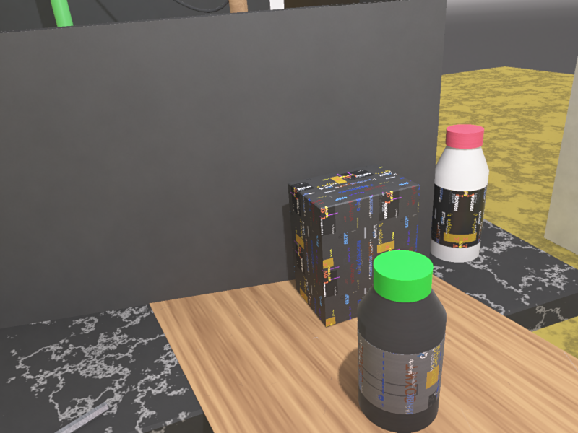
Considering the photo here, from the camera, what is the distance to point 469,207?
388 millimetres

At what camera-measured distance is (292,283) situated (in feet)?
1.306

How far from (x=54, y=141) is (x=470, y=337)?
1.069 ft

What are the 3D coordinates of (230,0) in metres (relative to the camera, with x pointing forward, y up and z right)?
(0.654, 0.313, -0.085)

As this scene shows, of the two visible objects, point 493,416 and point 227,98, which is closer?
point 493,416

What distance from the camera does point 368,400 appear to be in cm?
25.8

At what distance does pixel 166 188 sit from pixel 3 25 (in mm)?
800

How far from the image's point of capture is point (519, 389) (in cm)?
27.6

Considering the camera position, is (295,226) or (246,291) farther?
(246,291)

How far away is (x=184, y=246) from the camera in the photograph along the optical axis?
1.219ft

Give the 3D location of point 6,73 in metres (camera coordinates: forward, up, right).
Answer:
(0.298, 0.094, -0.186)

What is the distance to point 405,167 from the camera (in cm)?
37.9

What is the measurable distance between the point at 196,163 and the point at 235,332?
0.434ft

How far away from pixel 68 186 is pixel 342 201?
0.663ft

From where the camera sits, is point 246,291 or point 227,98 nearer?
point 227,98

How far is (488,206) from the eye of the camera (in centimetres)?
209.1

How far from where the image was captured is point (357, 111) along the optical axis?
0.352m
